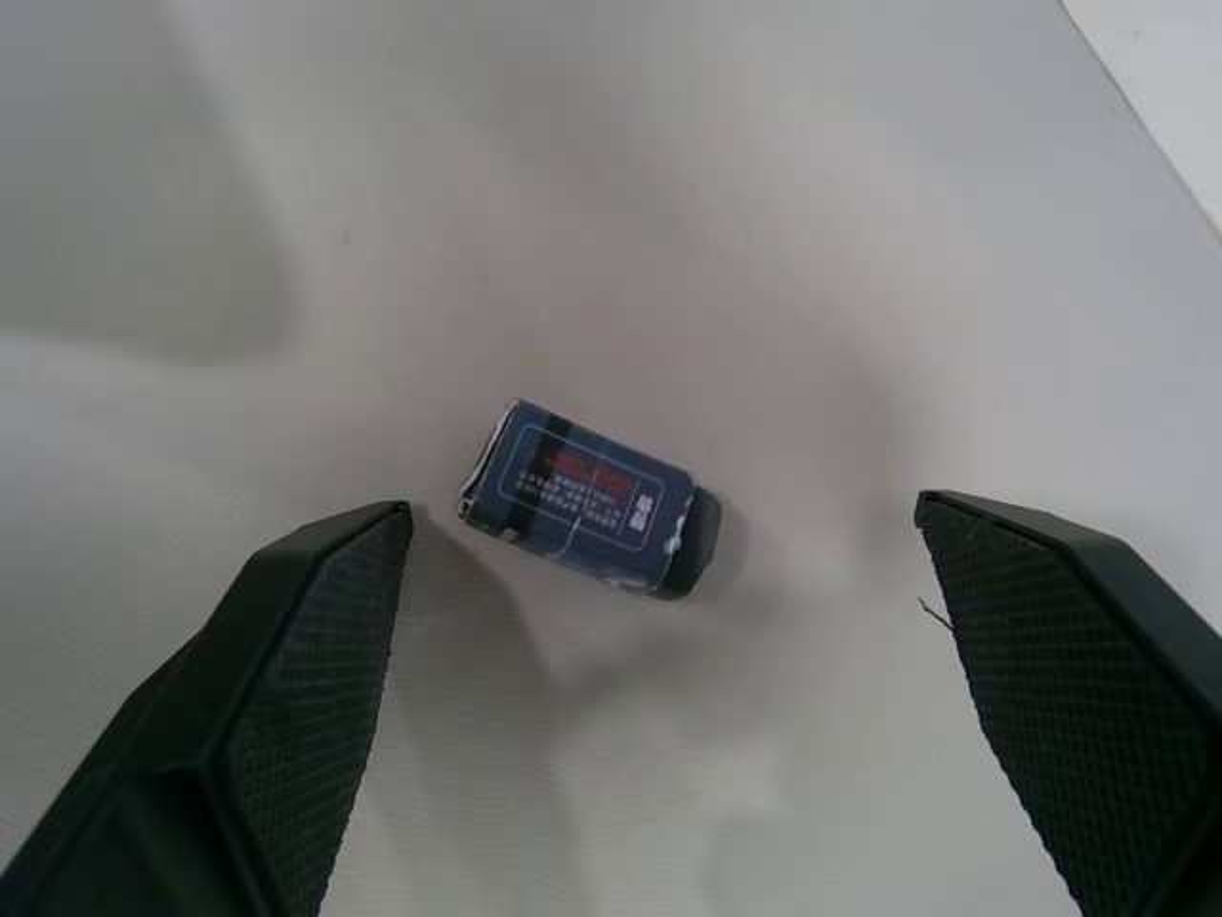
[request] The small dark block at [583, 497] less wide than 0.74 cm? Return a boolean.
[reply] false
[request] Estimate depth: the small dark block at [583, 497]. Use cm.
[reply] Close to 10.1 cm.
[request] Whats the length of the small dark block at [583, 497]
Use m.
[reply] Somewhere around 0.035 m.
